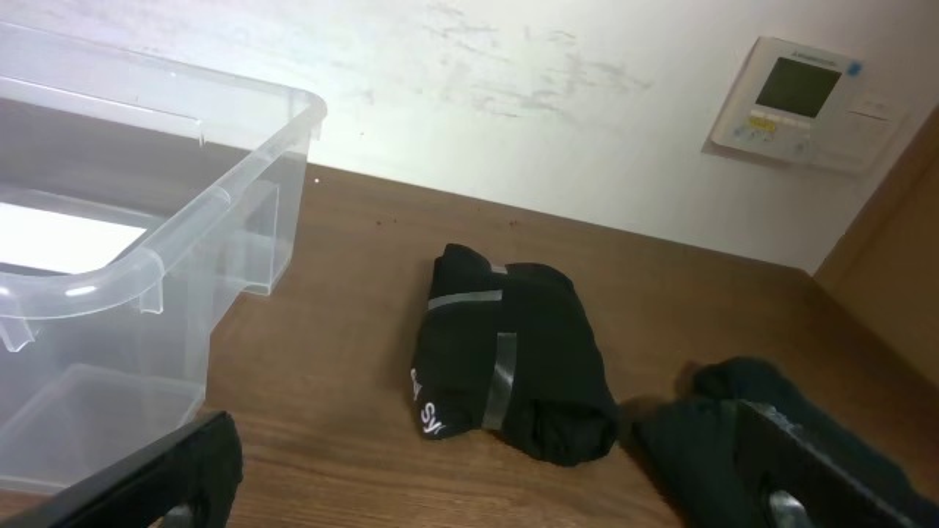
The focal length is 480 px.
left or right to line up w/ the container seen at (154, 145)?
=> left
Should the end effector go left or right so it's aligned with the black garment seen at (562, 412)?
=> right
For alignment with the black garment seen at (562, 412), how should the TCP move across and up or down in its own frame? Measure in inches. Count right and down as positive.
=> (2.3, 5.1)
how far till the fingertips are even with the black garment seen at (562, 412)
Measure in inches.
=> 6.0
